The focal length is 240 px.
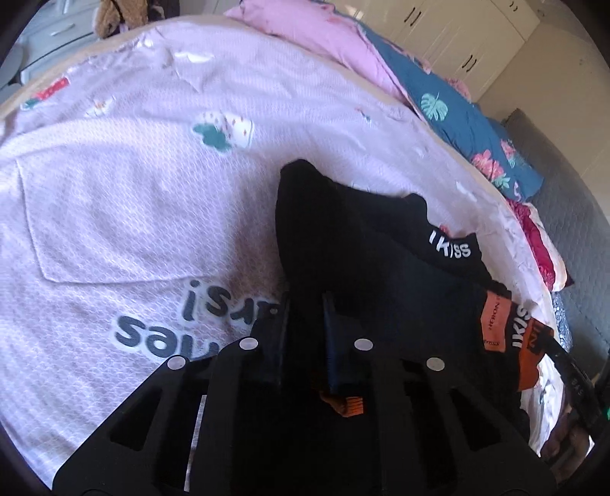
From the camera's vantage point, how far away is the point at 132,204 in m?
0.120

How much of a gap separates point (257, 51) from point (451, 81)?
1.257m

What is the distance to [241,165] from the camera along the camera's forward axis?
0.573 ft

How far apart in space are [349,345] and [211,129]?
0.590ft

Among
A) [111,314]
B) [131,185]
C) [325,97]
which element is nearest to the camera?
[111,314]

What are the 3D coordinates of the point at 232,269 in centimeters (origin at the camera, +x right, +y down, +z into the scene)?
(-4.3, 1.6, 13.6)

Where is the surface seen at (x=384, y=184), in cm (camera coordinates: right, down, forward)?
(9.6, -7.0, 26.3)

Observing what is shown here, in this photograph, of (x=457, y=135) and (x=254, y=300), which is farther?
(x=457, y=135)

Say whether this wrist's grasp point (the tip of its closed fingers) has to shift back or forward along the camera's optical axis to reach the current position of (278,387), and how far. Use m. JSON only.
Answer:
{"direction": "back", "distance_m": 0.067}

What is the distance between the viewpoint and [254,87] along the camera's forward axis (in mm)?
261

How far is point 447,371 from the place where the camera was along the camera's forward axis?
5.8cm

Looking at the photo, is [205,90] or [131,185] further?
[205,90]

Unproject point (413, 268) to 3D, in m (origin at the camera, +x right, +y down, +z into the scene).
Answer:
(0.092, 0.022, 0.185)

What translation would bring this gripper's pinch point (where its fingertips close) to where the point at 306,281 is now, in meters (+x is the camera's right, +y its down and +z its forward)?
(0.001, -0.012, 0.007)

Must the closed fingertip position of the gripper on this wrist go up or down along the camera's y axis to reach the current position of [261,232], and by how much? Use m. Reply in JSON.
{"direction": "up", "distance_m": 0.042}

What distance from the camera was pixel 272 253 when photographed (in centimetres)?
15.7

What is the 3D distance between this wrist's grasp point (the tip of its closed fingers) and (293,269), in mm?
22

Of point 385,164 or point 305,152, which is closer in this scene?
point 305,152

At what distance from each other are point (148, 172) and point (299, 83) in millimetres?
293

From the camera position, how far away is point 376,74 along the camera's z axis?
0.702 meters

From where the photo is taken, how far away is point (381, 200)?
226mm

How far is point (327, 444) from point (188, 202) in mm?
169

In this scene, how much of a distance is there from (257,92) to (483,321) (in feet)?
1.235

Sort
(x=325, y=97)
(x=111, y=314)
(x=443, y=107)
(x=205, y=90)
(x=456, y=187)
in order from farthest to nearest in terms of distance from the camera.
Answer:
(x=443, y=107), (x=456, y=187), (x=325, y=97), (x=205, y=90), (x=111, y=314)

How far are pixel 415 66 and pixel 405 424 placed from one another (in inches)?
41.46

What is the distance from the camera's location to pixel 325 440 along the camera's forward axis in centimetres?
9.1

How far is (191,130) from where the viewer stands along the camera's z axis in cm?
15.0
